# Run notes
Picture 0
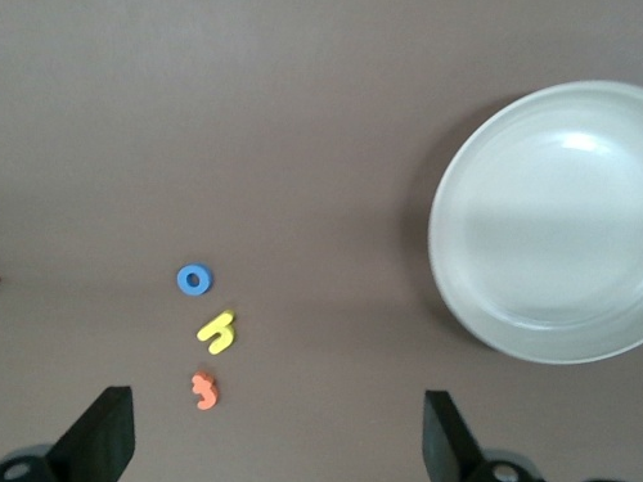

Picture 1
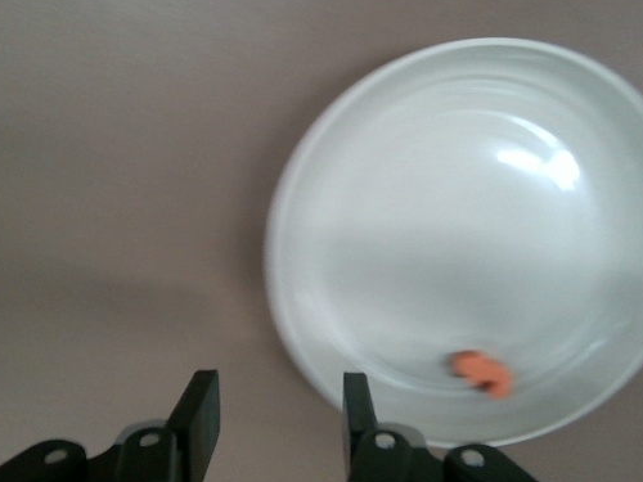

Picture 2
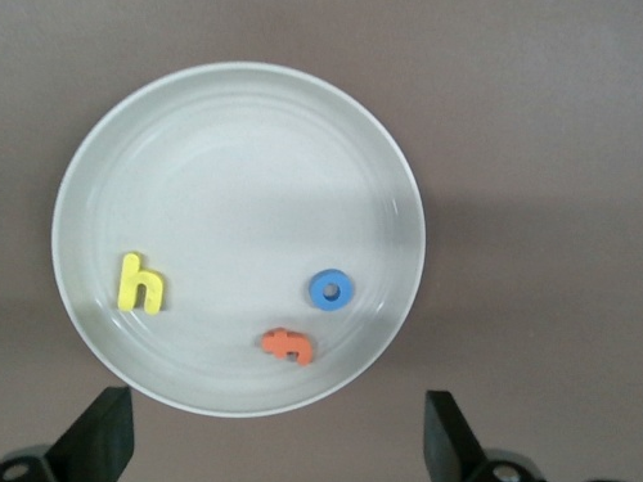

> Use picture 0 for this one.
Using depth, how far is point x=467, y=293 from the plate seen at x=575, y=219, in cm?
9.4
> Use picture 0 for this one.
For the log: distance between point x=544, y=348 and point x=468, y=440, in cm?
28.5
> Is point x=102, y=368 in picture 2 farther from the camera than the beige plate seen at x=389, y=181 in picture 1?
Yes
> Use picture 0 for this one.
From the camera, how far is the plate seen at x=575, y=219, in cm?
35.9
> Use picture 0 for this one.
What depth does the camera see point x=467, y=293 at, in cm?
37.0
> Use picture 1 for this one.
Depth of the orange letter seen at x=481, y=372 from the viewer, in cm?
26.4
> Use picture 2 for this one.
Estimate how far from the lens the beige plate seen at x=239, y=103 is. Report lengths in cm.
26.0
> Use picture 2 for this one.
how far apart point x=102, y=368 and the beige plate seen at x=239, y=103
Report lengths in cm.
17.9
